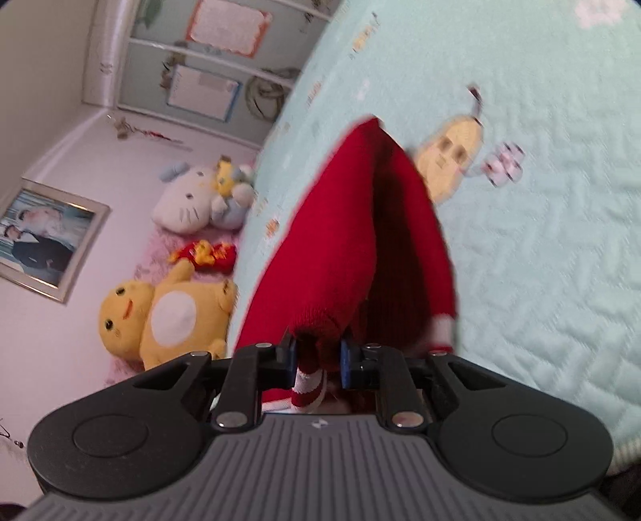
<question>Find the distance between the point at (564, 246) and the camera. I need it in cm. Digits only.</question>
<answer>12.2</answer>
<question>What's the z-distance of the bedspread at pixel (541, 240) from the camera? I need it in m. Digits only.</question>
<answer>0.138</answer>
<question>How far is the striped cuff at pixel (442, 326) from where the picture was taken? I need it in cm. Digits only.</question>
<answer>18.6</answer>
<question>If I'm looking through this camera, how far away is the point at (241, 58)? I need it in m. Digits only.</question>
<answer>1.992</answer>
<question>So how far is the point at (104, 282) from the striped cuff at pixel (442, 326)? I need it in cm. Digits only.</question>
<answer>179.5</answer>
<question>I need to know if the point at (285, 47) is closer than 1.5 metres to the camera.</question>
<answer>No.</answer>
